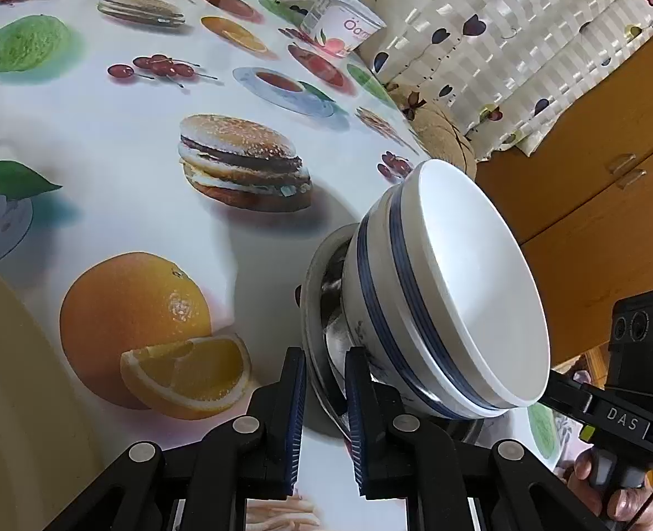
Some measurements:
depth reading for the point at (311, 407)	0.148 m
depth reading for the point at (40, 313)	0.092 m
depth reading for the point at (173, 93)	0.190 m
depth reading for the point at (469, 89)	0.824 m
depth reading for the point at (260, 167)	0.207 m
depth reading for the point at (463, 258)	0.166 m
